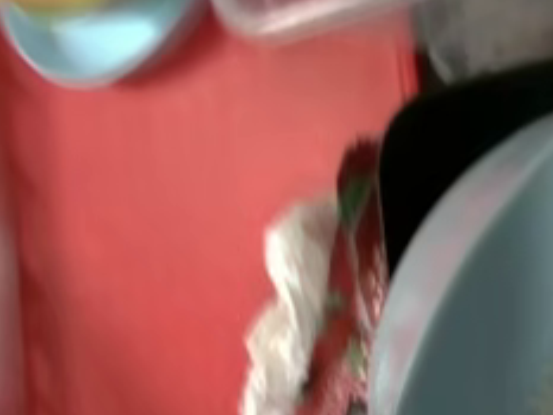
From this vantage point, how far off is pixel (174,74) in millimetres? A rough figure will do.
Approx. 364 millimetres
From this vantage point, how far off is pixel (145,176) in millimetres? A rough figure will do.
Approx. 378 millimetres
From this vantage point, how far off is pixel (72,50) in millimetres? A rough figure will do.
Approx. 402 millimetres
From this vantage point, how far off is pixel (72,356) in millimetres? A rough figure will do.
Approx. 418 millimetres
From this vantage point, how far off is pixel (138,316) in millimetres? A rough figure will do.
Approx. 382 millimetres
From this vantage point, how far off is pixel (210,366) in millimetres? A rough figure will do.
Approx. 347 millimetres
